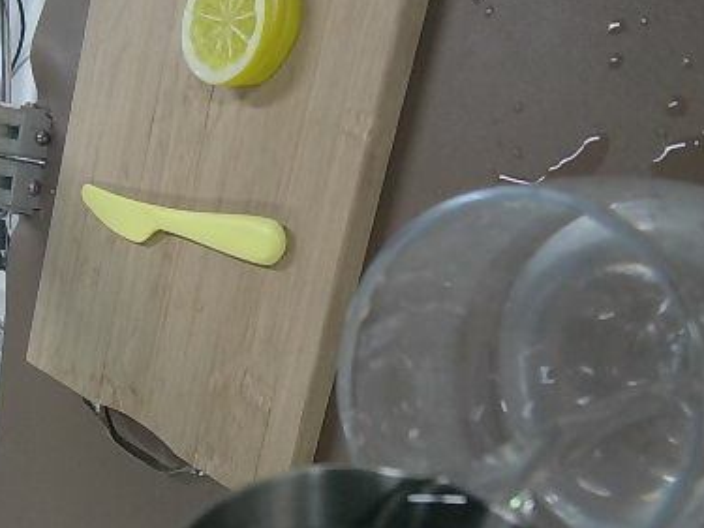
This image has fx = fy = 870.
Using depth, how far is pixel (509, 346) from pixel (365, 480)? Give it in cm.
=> 4.1 centimetres.
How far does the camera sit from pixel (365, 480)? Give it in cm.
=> 17.9 centimetres.
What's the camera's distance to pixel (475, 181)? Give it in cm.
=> 36.9 centimetres.
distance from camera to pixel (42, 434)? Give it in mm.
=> 557 millimetres.
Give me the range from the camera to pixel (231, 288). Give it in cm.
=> 43.3 centimetres.
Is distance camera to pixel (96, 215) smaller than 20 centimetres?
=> No.
